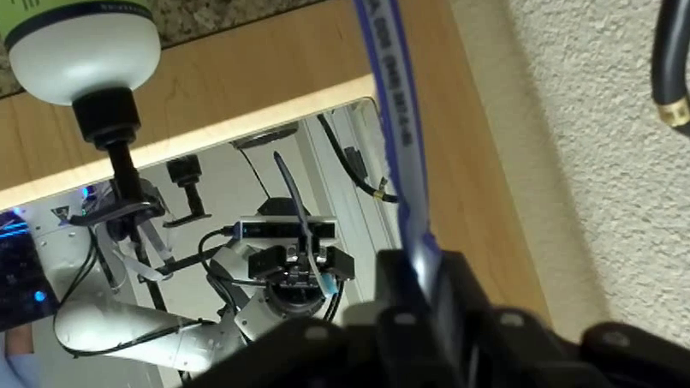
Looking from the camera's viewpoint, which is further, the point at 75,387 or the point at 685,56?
the point at 75,387

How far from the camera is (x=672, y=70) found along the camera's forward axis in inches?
6.82

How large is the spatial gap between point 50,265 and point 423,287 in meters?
1.280

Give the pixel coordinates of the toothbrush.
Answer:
[395,72]

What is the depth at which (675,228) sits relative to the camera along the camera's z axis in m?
0.335

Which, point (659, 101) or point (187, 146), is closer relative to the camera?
point (659, 101)

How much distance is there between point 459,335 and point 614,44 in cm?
25.3

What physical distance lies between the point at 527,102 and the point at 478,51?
0.048m

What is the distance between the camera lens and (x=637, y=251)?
1.220 ft

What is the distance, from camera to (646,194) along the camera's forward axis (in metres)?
0.350

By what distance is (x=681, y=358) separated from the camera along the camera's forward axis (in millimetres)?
116

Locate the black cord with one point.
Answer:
(678,12)

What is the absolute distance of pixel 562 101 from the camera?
0.405m

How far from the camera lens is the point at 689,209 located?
0.320m

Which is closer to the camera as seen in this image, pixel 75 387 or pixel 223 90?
pixel 223 90

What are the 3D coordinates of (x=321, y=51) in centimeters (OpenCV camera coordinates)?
(-1.6, -9.2, 41.0)

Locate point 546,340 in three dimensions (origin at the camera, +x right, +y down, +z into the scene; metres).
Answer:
(0.038, 0.028, 0.121)

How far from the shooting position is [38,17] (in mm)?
262
